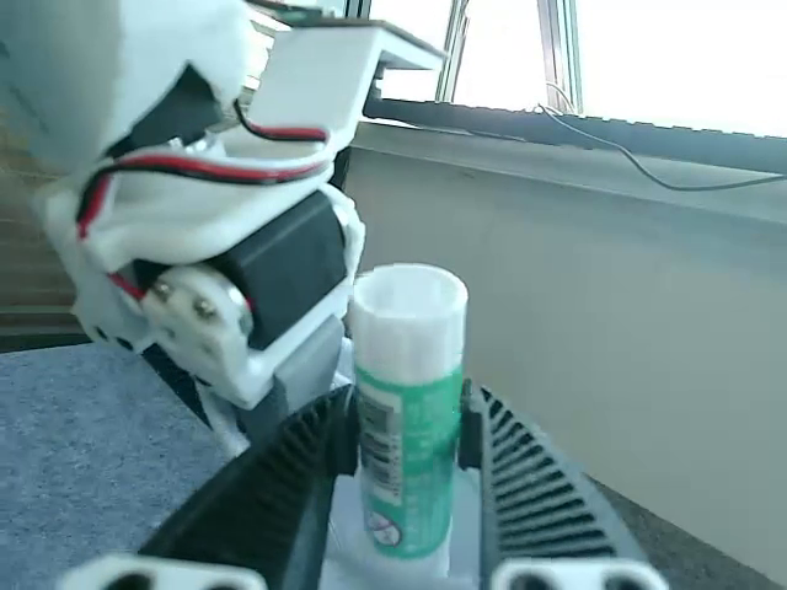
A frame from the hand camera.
Give me the width of the glue stick located at (402,513), please. Answer: 2.1 cm
Give the depth of the glue stick located at (402,513) relative to the camera. Answer: 12.1 cm
